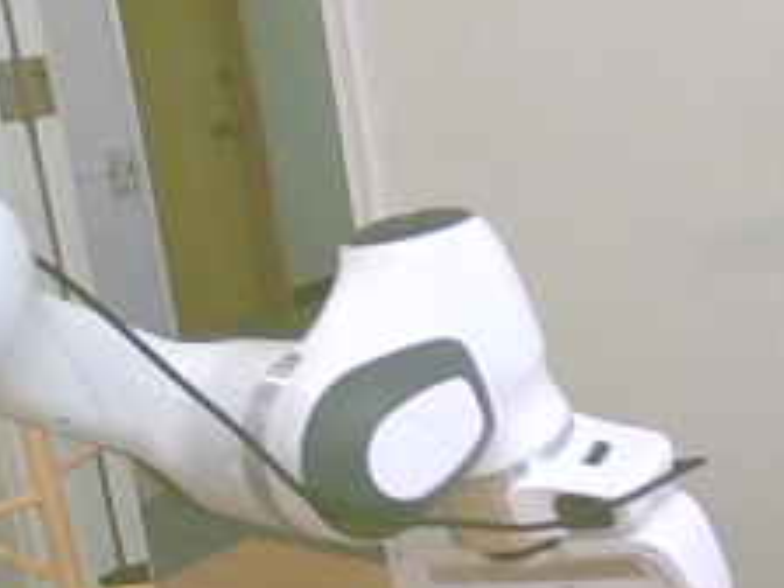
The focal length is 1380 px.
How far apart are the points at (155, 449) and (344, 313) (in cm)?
12.4
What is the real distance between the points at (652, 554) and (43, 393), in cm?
31.3
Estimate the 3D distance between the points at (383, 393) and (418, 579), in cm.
20.4
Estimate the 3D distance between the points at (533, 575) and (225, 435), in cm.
19.5
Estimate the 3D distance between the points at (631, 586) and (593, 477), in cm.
6.8
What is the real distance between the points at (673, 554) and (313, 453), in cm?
19.9
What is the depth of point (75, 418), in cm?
66.0
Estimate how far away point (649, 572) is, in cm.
72.7
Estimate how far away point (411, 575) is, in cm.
80.4
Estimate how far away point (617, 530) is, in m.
0.70
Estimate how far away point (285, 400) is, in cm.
64.7
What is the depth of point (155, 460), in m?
0.71
